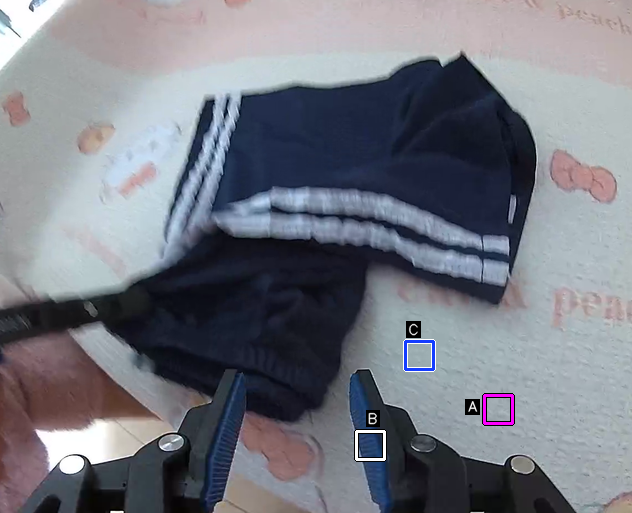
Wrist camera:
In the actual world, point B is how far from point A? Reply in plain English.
The vector from point B to point A has a length of 11.5cm.
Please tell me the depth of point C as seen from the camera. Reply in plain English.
From the viewpoint of this photo, point C is 18.7cm away.
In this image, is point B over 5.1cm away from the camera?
yes
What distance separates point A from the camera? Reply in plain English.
Along the camera's viewing axis, point A is 15.5cm out.
